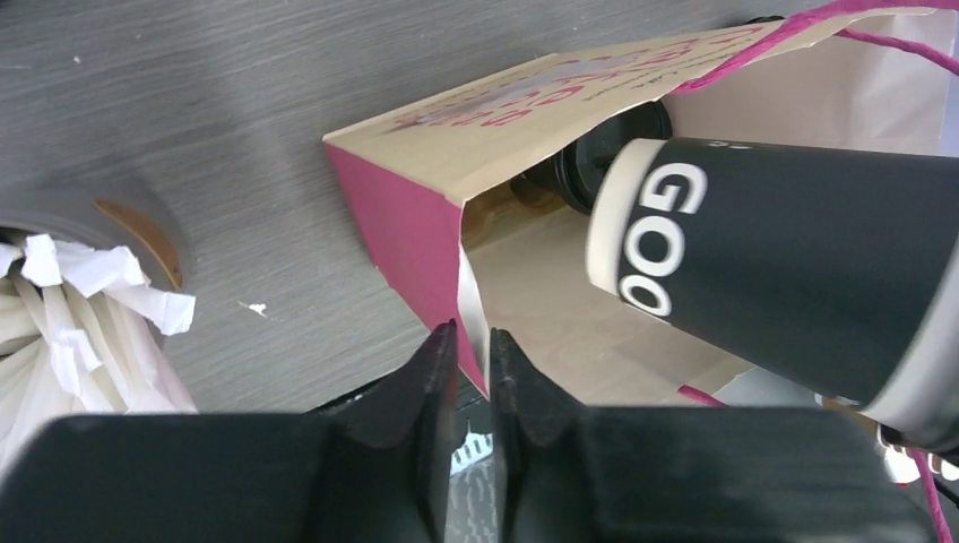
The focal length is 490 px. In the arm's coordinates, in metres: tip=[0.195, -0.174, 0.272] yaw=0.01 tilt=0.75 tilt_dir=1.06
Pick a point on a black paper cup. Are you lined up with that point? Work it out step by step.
Black paper cup: at (777, 246)
Where the gripper would land if it went straight down: (449, 315)
Offset right in the picture ≈ 0.073 m
Offset up in the picture ≈ 0.028 m
Picture right, in the arm's axes = (cos(yaw), sin(yaw)) = (cos(0.01), sin(0.01)) = (1.000, 0.010)
Picture up, in the arm's axes = (-sin(yaw), cos(yaw)) = (-0.010, 1.000)
Move = offset right * picture right + offset up * picture up = 0.073 * (1.000, 0.010) + 0.028 * (-0.010, 1.000) = (0.073, 0.029) m
New position = tip + move = (0.195, -0.174) + (0.073, 0.029) = (0.268, -0.145) m
Distance to move = sqrt(0.073^2 + 0.029^2) = 0.079 m
Lined up (within 0.02 m)? 0.079 >= 0.02, so no
